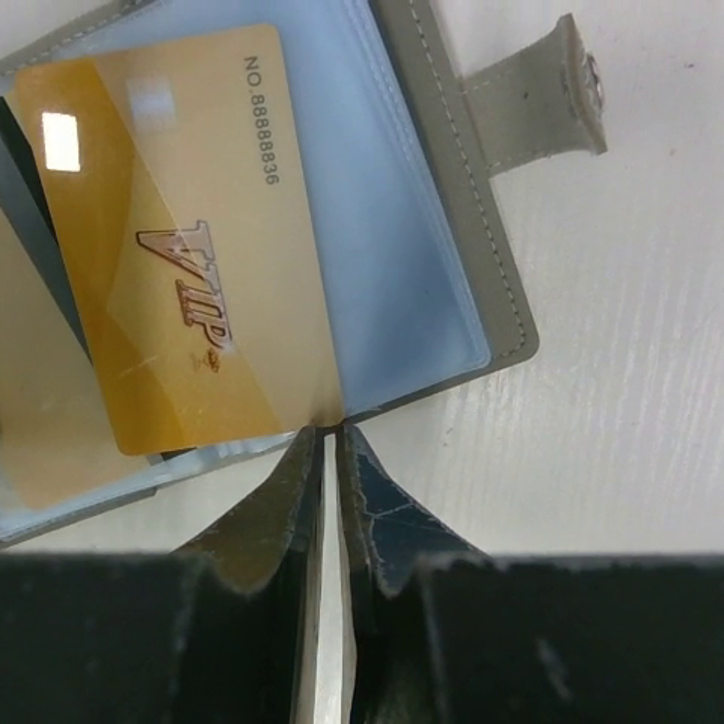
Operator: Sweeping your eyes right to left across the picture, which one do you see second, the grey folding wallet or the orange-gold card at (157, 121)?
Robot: The orange-gold card.
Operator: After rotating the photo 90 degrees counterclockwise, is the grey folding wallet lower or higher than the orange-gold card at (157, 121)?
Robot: Higher.
